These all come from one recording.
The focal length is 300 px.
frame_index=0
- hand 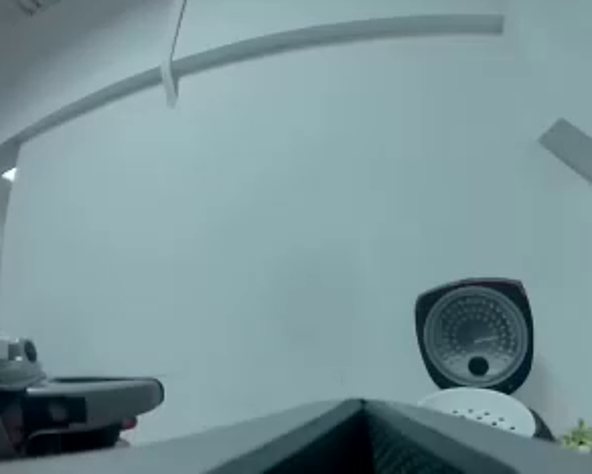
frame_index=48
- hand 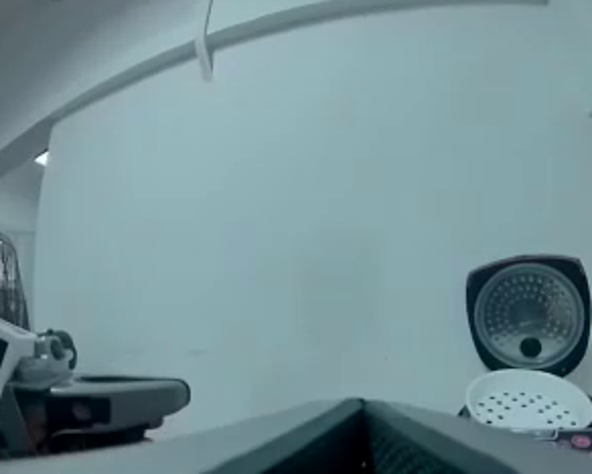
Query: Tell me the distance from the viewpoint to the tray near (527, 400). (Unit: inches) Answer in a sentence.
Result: The camera sees the tray near (527, 400) at a depth of 17.0 inches.
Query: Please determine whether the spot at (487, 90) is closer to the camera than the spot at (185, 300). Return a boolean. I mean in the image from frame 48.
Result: true
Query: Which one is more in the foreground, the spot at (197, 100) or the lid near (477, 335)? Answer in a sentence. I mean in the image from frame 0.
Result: Of the spot at (197, 100) and the lid near (477, 335), the lower depth value goes to the lid near (477, 335).
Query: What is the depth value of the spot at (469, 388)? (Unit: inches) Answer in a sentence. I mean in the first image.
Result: From the look of it, the spot at (469, 388) is 20.9 inches from the camera.
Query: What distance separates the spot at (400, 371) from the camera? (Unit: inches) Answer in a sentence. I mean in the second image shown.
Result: The scene depth at the spot at (400, 371) is 27.2 inches.
